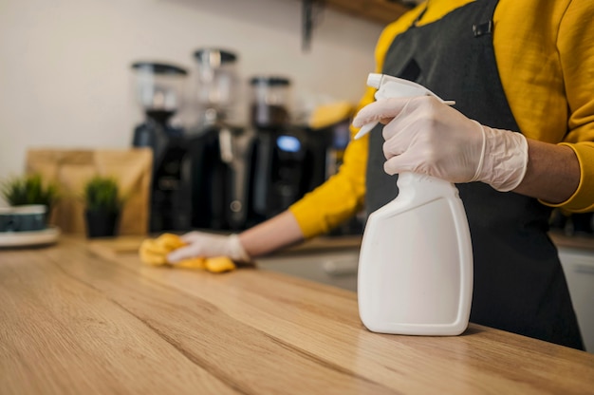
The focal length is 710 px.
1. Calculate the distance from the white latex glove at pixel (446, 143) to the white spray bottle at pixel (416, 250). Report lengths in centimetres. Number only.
11.9
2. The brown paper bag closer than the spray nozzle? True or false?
false
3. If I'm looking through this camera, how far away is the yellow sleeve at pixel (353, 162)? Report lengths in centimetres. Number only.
115.7
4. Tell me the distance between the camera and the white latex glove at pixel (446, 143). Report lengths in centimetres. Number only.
75.2
